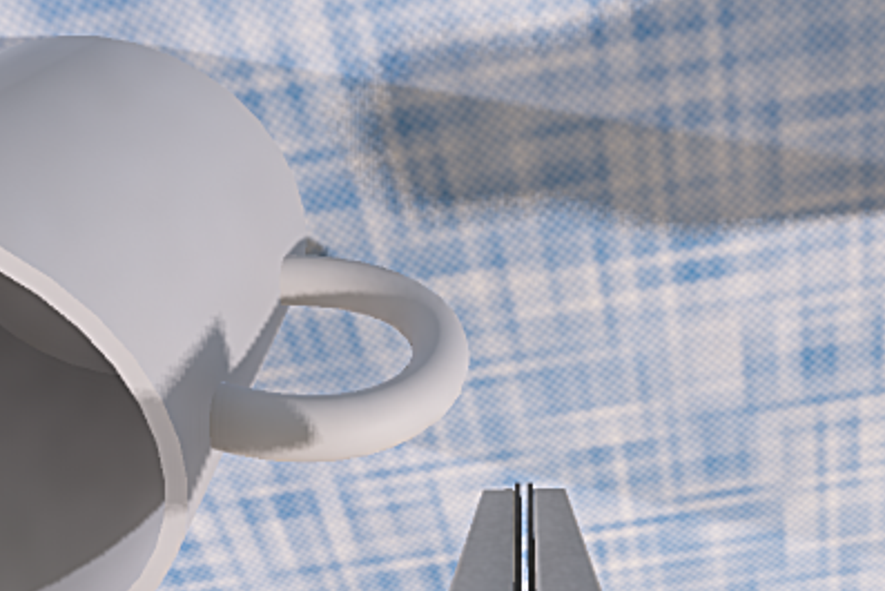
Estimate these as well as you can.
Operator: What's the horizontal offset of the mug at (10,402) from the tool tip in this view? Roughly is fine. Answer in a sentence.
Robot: The sideways correction needed to align the end effector with the mug at (10,402) is 10 cm to the left.
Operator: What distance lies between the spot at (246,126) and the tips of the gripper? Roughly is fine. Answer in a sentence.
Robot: The gap between the jaw tips and the spot at (246,126) is about 11 cm.
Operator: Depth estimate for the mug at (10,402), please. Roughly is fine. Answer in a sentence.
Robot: The mug at (10,402) lies at roughly 18 cm from the camera.
